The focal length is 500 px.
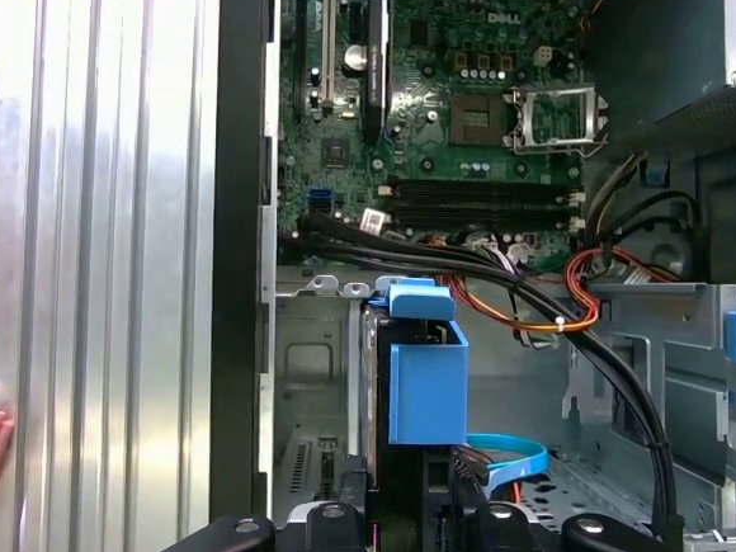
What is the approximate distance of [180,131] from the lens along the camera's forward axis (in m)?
0.391

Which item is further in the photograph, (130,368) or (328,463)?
(130,368)

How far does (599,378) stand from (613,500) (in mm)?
82

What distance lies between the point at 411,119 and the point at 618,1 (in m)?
0.171

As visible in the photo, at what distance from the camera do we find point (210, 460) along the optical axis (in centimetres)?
21.7

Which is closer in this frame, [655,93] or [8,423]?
[655,93]

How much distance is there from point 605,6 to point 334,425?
383 millimetres

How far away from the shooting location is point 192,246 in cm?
38.8

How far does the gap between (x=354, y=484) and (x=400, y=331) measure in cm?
4.1

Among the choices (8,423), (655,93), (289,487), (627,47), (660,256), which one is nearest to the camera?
(289,487)

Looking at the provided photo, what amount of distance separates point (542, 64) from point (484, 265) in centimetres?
18.7

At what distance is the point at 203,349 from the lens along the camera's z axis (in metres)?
0.385

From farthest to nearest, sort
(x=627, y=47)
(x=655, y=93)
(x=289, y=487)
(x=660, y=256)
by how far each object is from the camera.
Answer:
(x=660, y=256) > (x=627, y=47) > (x=655, y=93) > (x=289, y=487)

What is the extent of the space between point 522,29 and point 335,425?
34.3 cm

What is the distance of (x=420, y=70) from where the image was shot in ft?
1.278

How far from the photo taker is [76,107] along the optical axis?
1.268 ft

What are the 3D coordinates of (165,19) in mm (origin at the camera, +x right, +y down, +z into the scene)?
(-159, -202, 395)

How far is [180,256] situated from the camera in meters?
0.387

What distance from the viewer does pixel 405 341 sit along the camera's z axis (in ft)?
0.432

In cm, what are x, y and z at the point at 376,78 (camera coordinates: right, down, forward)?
(0.5, -12.5, 31.7)

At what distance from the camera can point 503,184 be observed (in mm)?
388

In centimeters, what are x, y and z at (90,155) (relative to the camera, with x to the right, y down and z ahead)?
(-21.3, -9.2, 38.6)

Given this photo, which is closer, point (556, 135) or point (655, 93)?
point (655, 93)
